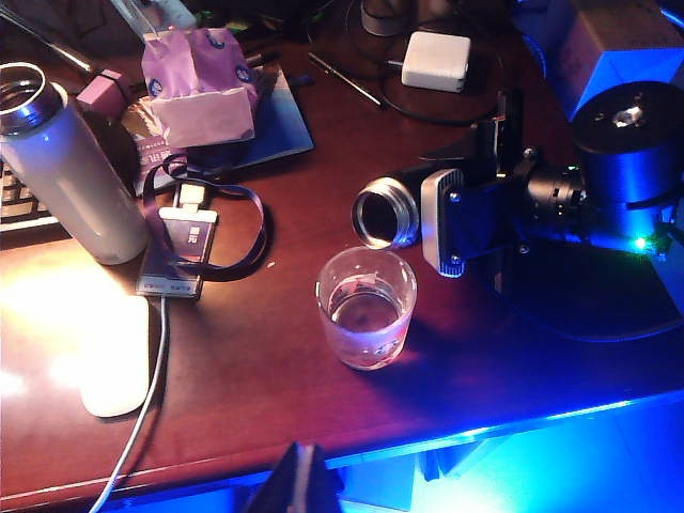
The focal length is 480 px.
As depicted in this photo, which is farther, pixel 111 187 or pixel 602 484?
pixel 602 484

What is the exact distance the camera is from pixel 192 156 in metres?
0.56

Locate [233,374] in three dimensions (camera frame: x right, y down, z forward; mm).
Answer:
(-107, 106, 441)

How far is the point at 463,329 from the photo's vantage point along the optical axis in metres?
0.46

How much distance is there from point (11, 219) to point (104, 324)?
0.549 feet

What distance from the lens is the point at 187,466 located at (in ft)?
1.32

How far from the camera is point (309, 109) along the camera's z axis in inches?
24.03

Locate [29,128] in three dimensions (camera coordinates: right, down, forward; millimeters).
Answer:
(-235, -94, 355)

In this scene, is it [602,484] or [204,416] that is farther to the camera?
[602,484]

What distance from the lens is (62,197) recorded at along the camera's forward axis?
0.41 metres

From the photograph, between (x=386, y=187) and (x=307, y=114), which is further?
(x=307, y=114)

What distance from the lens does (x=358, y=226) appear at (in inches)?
14.87

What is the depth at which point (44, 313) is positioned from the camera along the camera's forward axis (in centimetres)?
47.5

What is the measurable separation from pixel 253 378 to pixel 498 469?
928mm

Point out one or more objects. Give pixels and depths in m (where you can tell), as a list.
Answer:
- white mouse [115,358]: 0.441 m
- glass cup [366,308]
- tissue pack [198,80]: 0.506 m
- white charger [436,59]: 0.611 m
- lanyard card [182,241]: 0.509 m

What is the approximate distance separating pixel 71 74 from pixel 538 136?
2.016 feet

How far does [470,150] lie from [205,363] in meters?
0.30

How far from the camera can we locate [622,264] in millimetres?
493
